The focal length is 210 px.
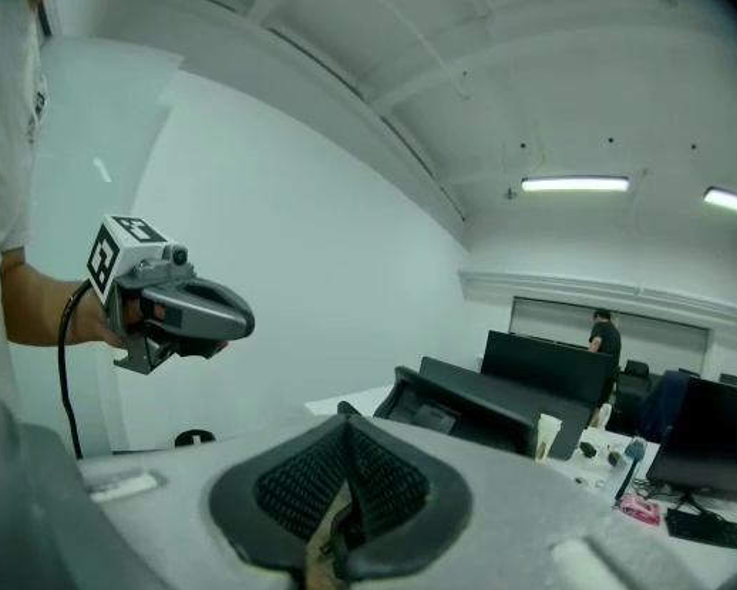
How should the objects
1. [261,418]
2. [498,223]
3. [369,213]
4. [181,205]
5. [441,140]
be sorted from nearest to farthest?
[181,205] → [261,418] → [369,213] → [441,140] → [498,223]

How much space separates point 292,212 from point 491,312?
382.6cm

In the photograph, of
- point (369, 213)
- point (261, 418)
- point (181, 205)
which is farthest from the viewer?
point (369, 213)

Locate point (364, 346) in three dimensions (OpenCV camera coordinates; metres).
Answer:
(-0.033, 0.528, 2.167)

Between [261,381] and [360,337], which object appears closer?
[261,381]

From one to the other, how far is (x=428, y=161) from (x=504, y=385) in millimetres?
3330

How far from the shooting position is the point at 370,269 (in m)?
2.14

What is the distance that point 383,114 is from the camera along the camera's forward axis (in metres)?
2.26

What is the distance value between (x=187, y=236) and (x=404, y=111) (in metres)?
2.85

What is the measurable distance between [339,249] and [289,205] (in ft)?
1.85

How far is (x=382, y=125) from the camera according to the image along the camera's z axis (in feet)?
7.51

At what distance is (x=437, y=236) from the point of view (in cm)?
311.1

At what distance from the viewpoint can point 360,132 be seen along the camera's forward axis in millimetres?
2175

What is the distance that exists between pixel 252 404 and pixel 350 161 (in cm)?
225.2

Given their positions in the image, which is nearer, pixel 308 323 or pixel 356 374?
pixel 308 323

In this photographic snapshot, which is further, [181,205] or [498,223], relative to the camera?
[498,223]

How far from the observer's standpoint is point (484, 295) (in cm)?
392.3

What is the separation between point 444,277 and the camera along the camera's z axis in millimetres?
3371

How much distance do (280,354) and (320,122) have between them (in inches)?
87.40

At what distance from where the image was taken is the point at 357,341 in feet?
6.85

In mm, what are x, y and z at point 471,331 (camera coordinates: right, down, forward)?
(2030, 706, 3993)

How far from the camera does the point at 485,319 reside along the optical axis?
3.86 meters

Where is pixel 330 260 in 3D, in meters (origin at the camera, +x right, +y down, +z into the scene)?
(-0.317, -0.291, 1.787)
